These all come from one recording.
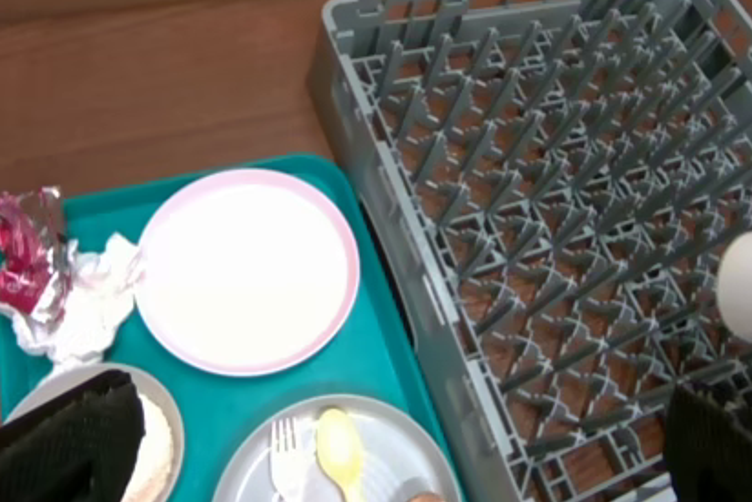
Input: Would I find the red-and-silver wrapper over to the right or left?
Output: Left.
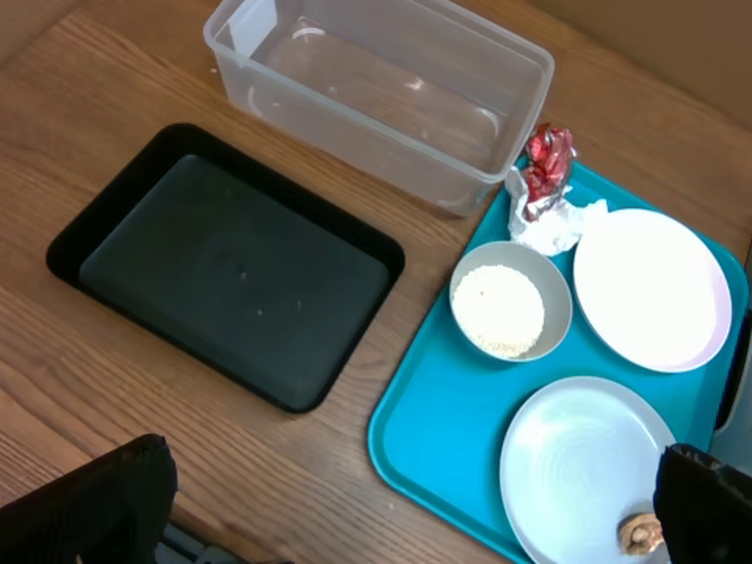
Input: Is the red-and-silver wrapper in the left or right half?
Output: Right.
